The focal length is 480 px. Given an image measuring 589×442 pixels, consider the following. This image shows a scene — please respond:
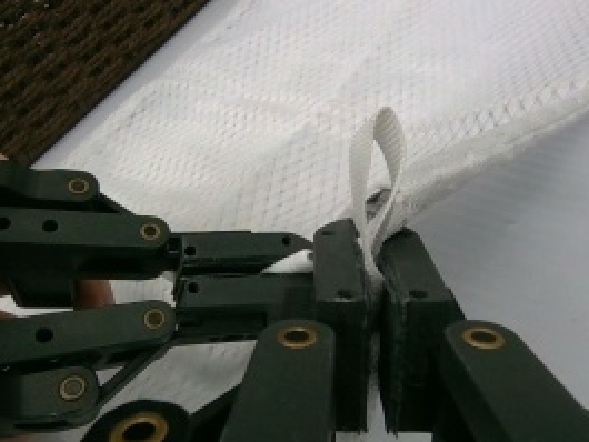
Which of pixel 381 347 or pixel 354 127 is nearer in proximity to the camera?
pixel 381 347

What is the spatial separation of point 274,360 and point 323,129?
0.652ft

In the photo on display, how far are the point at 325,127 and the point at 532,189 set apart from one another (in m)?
0.107

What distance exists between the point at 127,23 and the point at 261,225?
196mm

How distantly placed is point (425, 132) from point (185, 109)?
5.88 inches

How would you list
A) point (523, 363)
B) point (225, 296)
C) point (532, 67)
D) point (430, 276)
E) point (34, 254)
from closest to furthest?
1. point (523, 363)
2. point (430, 276)
3. point (225, 296)
4. point (34, 254)
5. point (532, 67)

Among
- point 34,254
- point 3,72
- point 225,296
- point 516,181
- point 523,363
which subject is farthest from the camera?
point 3,72

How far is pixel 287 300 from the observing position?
0.336 ft

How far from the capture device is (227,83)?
0.303m

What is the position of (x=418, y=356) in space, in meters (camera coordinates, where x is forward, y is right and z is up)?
(0.076, 0.020, -0.022)

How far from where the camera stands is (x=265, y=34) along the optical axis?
0.327 meters

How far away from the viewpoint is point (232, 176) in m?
0.251

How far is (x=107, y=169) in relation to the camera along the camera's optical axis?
11.29 inches

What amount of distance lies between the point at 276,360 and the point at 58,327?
2.76 inches

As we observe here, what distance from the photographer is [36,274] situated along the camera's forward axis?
0.437 ft

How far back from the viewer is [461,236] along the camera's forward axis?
0.626ft

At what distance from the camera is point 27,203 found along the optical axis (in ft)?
0.421

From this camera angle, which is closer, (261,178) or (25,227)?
(25,227)

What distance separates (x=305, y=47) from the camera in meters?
0.305

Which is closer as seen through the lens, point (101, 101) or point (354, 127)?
point (354, 127)

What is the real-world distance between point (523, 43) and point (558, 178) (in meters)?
0.096

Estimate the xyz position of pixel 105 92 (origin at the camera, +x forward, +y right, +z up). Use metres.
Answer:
(0.332, -0.126, 0.086)

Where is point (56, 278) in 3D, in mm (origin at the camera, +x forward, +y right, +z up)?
(137, -65, -16)
